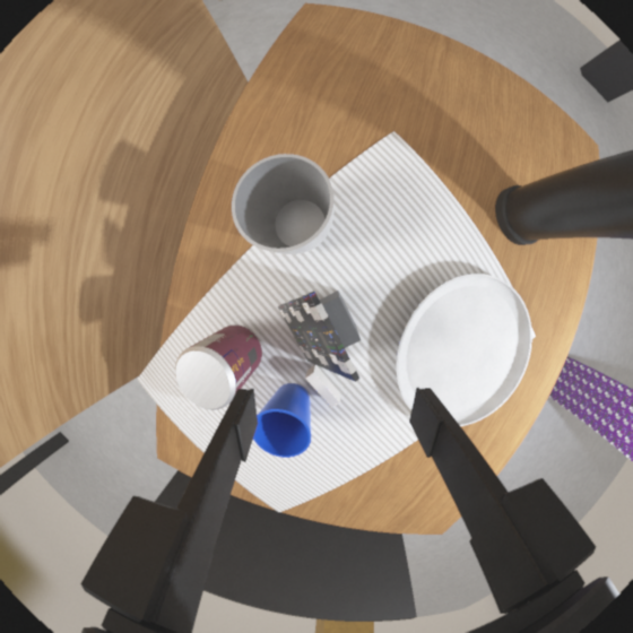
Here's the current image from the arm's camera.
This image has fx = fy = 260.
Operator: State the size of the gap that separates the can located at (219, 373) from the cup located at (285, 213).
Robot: 110 millimeters
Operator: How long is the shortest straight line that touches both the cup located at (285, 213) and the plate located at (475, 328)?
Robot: 140 millimeters
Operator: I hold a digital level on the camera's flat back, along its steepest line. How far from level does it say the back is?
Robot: 11°
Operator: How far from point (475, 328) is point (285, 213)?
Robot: 301 millimeters
